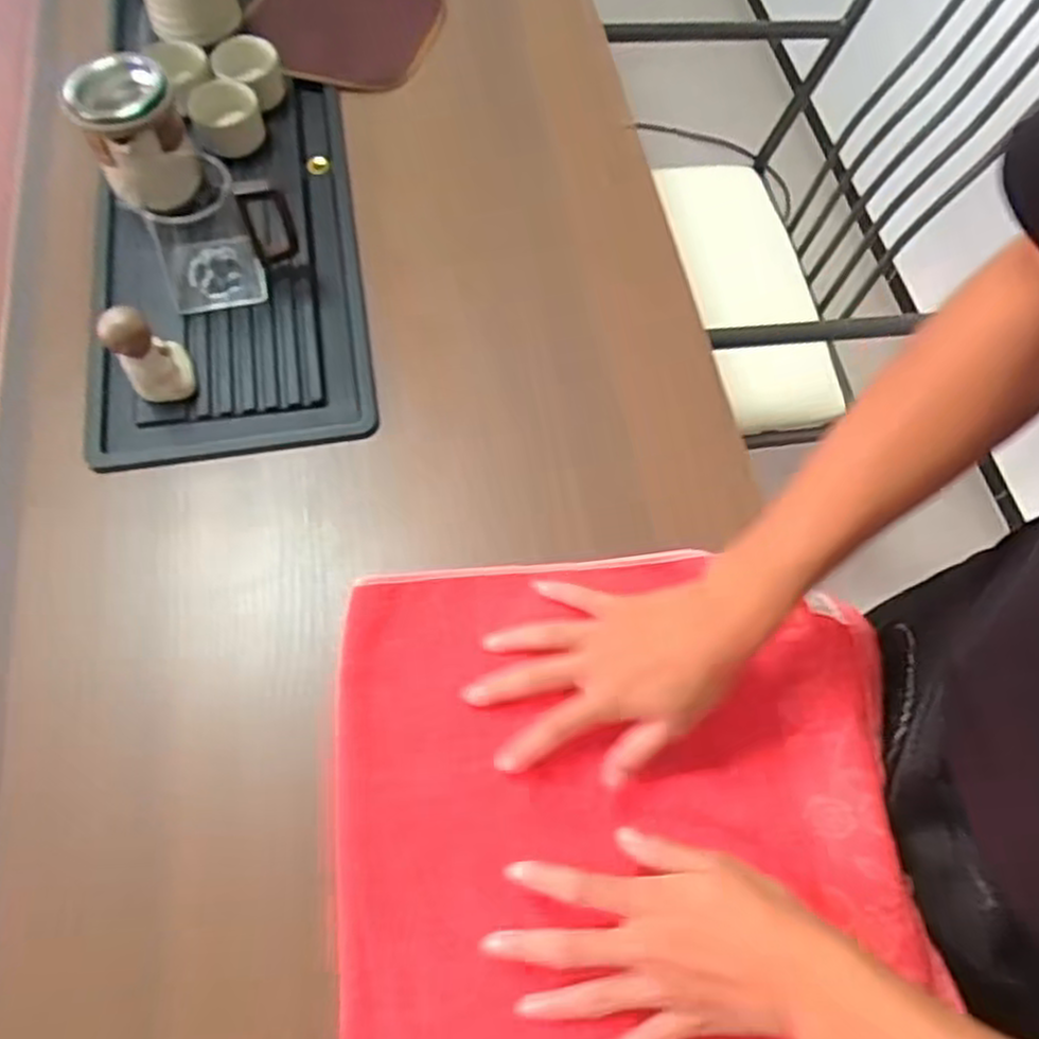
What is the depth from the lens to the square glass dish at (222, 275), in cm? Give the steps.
Edges: (168, 282), (263, 268)
True span across the line of sight: about 8.4 cm
Span in pixels = sqrt((263 - 168)^2 + (282 - 268)^2) = 96 px
Focal length: about 800 px
Distance from the camera = focal length * true span / span in pixels = 800 * 8.4 / 96 = 70.0 cm
